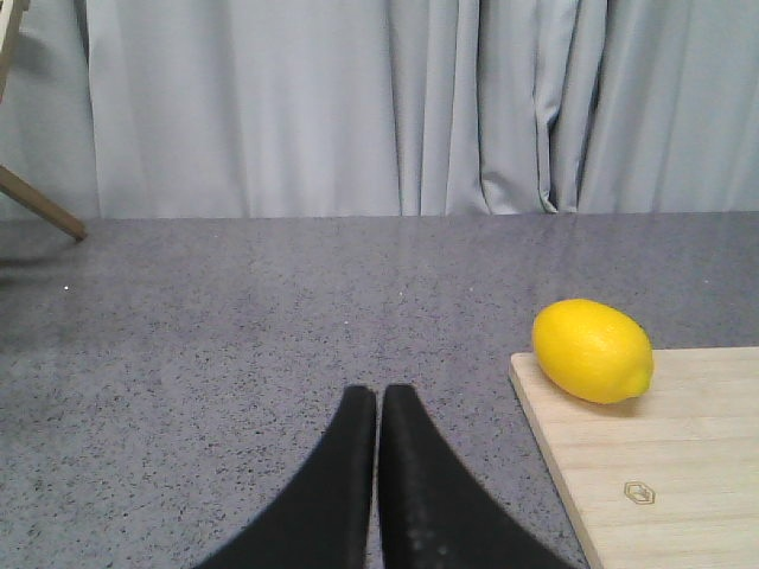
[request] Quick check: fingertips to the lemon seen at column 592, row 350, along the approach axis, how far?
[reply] It's 24.5 centimeters.
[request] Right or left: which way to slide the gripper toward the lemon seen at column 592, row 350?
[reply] Right, judging by the image.
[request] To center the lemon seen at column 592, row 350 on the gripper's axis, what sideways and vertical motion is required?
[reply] Go 14.4 centimeters right and 12.0 centimeters down.
